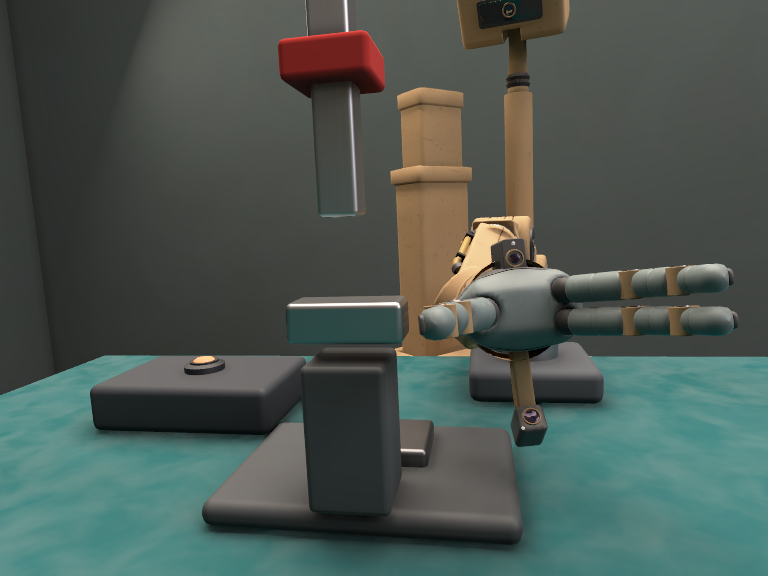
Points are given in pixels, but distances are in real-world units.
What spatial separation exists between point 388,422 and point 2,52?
2.239 m

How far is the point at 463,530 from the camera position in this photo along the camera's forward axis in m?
0.304

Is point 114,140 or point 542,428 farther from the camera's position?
point 114,140

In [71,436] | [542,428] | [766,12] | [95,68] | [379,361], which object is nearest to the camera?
[379,361]

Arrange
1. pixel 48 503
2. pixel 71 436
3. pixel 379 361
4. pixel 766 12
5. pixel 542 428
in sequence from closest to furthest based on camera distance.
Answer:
pixel 379 361
pixel 542 428
pixel 48 503
pixel 71 436
pixel 766 12

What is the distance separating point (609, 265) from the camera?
1645 millimetres

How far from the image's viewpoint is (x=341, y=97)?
0.953 feet

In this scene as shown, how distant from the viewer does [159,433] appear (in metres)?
0.496

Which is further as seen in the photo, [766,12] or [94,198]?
[94,198]

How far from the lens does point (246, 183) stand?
5.951 feet

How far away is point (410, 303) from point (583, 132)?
3.100ft

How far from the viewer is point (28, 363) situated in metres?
1.937

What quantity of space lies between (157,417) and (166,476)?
3.71 inches

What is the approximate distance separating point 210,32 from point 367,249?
35.01 inches

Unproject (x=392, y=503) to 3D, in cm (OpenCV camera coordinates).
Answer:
(0.5, 12.7, 31.2)

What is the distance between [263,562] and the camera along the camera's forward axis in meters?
0.301

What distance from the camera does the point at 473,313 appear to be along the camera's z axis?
0.284 meters

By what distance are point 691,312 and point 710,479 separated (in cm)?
19.2

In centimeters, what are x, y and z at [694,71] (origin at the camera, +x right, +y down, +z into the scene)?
(89.6, -62.5, 153.1)

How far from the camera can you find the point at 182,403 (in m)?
0.484

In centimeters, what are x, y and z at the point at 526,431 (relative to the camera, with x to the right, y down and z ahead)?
(8.8, 8.9, 32.9)

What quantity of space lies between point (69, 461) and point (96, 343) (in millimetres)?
1764

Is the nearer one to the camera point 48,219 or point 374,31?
point 374,31
